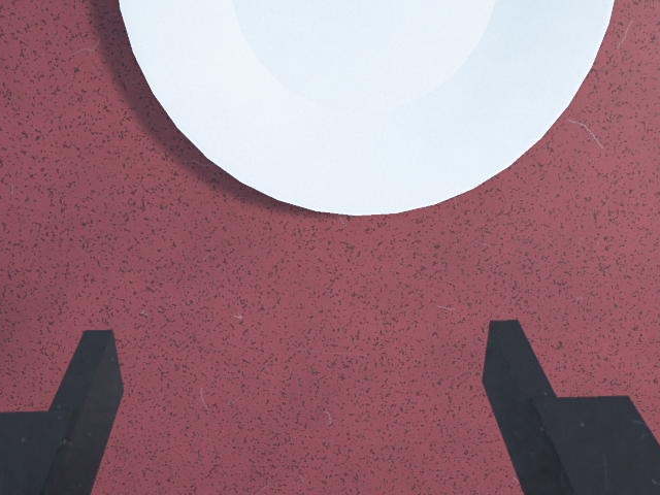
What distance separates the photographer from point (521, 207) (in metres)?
0.339

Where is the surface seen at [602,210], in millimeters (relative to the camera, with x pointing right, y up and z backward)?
(133, 18, -340)

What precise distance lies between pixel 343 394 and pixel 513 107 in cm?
16.8

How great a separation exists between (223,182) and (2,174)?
106 mm

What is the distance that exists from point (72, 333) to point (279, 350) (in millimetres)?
107

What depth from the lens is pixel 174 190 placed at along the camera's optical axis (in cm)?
33.3

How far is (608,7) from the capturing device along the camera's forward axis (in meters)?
0.292

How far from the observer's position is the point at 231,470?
0.378m

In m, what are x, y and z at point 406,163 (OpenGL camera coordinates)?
(0.035, 0.038, -0.317)

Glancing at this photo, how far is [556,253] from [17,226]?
0.267 metres

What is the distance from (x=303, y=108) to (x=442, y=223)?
0.088 metres

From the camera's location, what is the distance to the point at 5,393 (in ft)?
1.188

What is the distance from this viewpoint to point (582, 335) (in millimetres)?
359

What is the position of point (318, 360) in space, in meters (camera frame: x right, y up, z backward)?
(-0.006, -0.059, -0.360)

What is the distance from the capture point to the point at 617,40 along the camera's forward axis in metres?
0.318

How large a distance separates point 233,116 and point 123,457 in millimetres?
198

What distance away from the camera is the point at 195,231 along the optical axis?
339 mm

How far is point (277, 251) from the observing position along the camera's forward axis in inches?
13.50
